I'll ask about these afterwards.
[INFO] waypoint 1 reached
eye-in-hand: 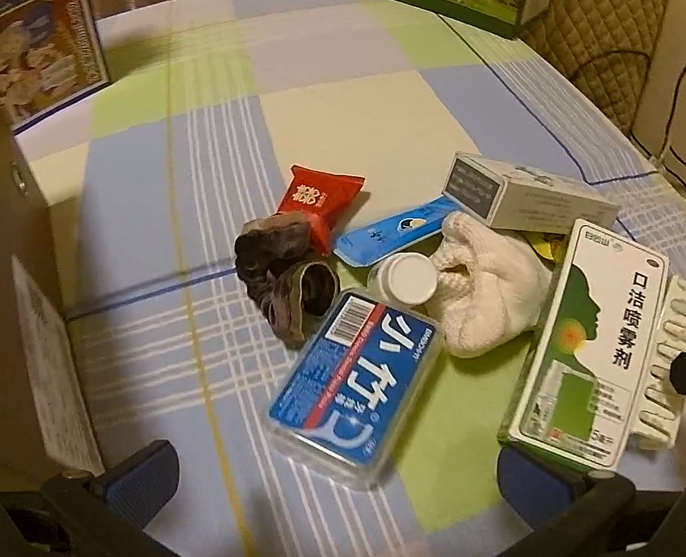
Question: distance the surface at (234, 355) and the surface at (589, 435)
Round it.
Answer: 18 centimetres

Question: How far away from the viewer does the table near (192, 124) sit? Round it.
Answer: 37 centimetres

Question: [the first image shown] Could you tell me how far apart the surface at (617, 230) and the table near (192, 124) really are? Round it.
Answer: 33 centimetres

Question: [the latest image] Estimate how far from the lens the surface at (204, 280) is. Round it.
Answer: 28 centimetres

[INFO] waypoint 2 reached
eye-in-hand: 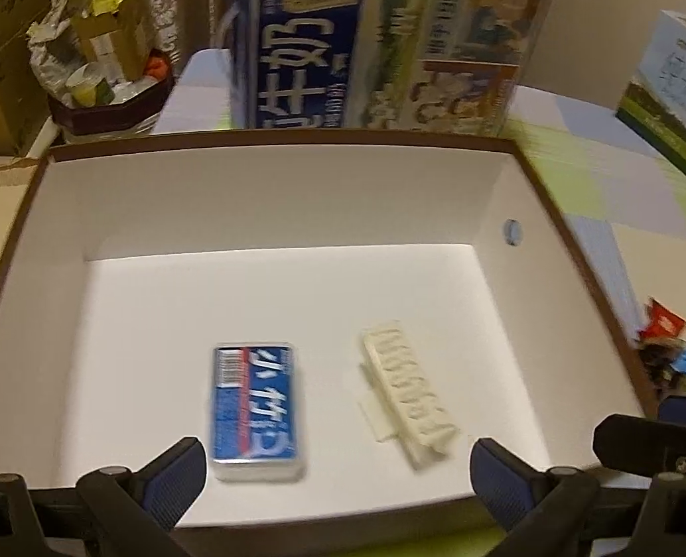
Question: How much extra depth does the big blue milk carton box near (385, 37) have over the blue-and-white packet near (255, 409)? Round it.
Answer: 11 centimetres

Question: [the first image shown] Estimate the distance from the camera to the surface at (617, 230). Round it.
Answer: 32 centimetres

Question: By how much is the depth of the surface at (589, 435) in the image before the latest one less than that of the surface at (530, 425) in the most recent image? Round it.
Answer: 14 centimetres

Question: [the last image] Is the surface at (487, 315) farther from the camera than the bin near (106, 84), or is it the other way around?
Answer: the bin near (106, 84)

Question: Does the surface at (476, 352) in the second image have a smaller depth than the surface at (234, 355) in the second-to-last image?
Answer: no

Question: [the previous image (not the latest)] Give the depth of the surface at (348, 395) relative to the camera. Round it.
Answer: 21 centimetres

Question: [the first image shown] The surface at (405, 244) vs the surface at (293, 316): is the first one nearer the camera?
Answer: no

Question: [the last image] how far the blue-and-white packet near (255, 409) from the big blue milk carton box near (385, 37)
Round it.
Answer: 32 centimetres

